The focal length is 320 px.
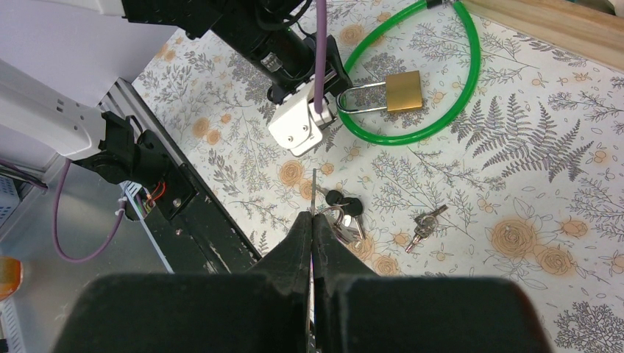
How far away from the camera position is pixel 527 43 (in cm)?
38.9

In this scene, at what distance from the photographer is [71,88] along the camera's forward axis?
0.676 meters

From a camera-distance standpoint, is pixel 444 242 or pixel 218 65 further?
pixel 218 65

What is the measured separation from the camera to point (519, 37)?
39.5 cm

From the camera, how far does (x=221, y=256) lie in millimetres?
476

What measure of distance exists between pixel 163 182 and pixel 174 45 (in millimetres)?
317

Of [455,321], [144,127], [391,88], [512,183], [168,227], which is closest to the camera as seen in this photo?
[455,321]

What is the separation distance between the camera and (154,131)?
614mm

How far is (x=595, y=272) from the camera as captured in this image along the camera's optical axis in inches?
11.98

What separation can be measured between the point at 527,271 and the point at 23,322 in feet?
2.793

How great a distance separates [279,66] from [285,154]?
0.169 meters

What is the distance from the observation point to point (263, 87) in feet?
1.767

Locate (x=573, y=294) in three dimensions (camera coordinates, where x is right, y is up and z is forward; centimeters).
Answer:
(25.2, -11.1, 30.6)

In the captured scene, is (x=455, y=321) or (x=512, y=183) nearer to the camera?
(x=455, y=321)

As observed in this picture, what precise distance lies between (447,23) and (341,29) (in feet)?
0.520

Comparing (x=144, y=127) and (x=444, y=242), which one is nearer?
(x=444, y=242)

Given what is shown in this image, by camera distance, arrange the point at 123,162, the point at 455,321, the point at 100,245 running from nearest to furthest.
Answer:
the point at 455,321, the point at 123,162, the point at 100,245

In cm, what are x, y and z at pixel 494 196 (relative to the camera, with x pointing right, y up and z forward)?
(20.2, -1.9, 35.7)

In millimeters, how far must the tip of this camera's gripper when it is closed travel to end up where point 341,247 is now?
51

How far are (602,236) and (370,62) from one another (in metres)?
0.345

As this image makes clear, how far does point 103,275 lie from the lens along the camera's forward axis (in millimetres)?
562

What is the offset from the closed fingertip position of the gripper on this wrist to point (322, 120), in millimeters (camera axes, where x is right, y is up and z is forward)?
(8, 76, 160)

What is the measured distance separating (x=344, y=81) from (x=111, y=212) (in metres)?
0.520

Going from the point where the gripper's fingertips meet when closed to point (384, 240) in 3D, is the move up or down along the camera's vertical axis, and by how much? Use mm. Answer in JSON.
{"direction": "down", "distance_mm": 55}

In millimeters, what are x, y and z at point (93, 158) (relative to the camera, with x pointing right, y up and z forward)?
(-307, 30, 437)

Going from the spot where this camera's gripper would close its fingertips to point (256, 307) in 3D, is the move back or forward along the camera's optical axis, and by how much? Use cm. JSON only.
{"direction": "back", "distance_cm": 11.7}

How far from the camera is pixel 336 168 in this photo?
0.444 m
